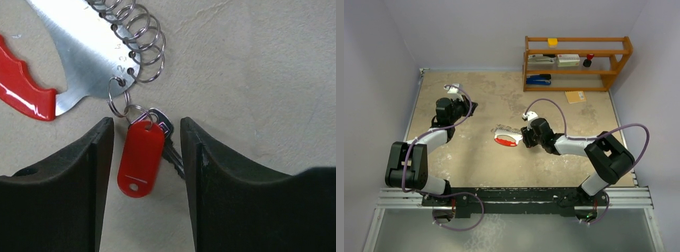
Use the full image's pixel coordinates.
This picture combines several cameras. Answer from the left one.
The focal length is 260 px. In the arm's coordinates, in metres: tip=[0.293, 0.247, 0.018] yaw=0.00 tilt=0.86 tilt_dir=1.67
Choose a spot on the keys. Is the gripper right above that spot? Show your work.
Keys: pixel (140, 159)
Going straight down, the gripper lands at: (146, 122)
Gap right in the image ≈ -0.005 m
Gap up in the image ≈ -0.023 m
Image right, in the arm's axes = (cos(yaw), sin(yaw)) = (cos(0.00), sin(0.00)) = (1.000, 0.000)
Image up, in the arm's axes = (-sin(yaw), cos(yaw)) = (0.000, 1.000)
Move = gap right × image right + gap up × image up = -0.005 × (1.000, 0.000) + (-0.023) × (0.000, 1.000) = (-0.005, -0.023) m
Target = tip + move = (0.293, 0.247) + (-0.005, -0.023) = (0.288, 0.224) m
Length of the move = √((-0.005)² + (-0.023)²) = 0.024 m
Lined up (within 0.02 m)? 0.024 ≥ 0.02, so no
